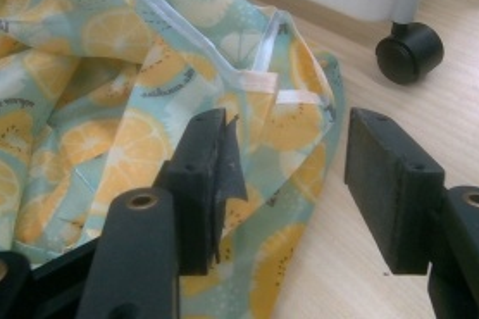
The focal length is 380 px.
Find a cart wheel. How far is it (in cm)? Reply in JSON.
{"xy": [409, 52], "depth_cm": 23.4}
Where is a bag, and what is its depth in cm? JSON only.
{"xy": [74, 38], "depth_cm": 22.9}
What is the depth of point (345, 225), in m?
0.19
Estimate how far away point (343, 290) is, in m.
0.17
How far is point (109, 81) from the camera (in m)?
0.24
